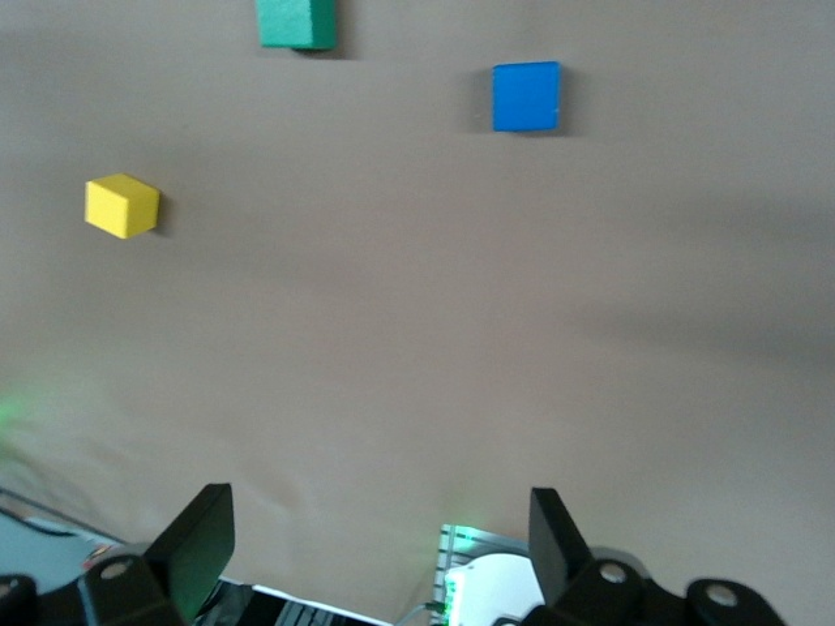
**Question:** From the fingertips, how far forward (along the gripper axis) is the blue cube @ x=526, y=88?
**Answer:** 25.3 cm

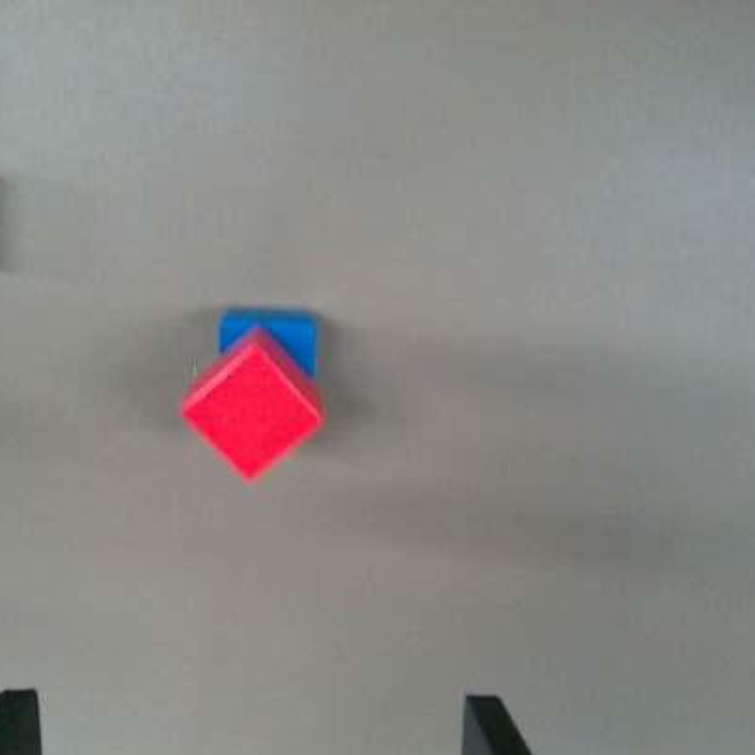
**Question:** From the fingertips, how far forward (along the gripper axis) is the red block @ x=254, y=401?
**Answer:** 18.5 cm

